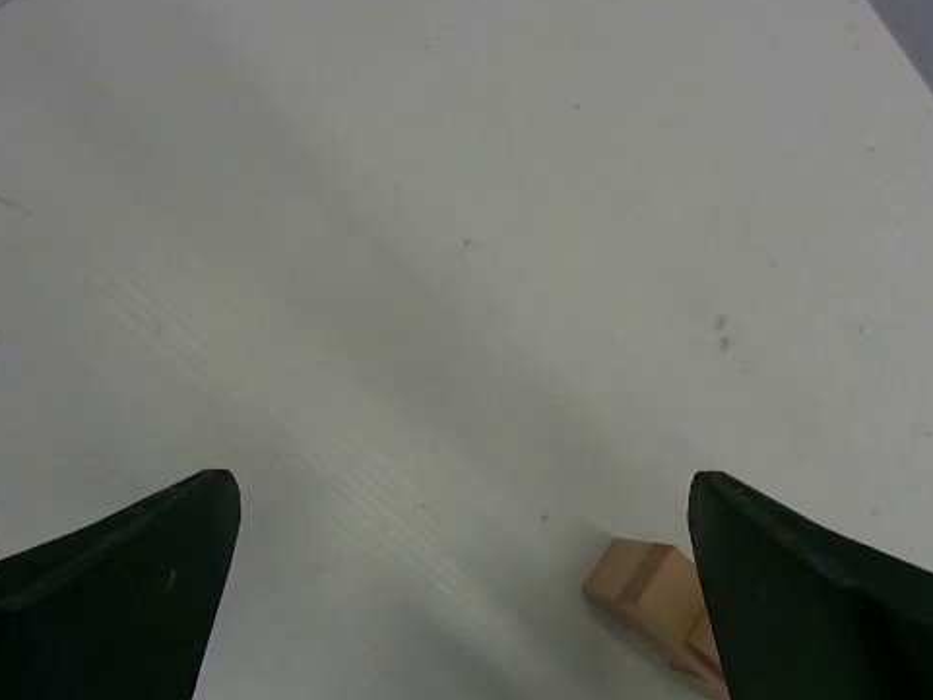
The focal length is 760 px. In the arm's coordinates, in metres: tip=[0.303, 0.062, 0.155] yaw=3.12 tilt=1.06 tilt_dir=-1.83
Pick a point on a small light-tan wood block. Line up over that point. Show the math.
Small light-tan wood block: pixel (644, 584)
Where the gripper would land: (315, 526)
Error right in the picture: about 0.128 m
Error up in the picture: about -0.023 m
Picture right, in the arm's axes = (cos(yaw), sin(yaw)) = (cos(3.12), sin(3.12)) = (-1.000, 0.022)
Picture up, in the arm's axes = (-sin(yaw), cos(yaw)) = (-0.022, -1.000)
Move = error right * picture right + error up * picture up = 0.128 * (-1.000, 0.022) + (-0.023) * (-0.022, -1.000) = (-0.127, 0.026) m
Target = tip + move = (0.303, 0.062) + (-0.127, 0.026) = (0.176, 0.088) m
Length of the move = sqrt((-0.127)^2 + 0.026^2) = 0.130 m
Lined up before moving (within 0.02 m)? 0.130 >= 0.02, so no
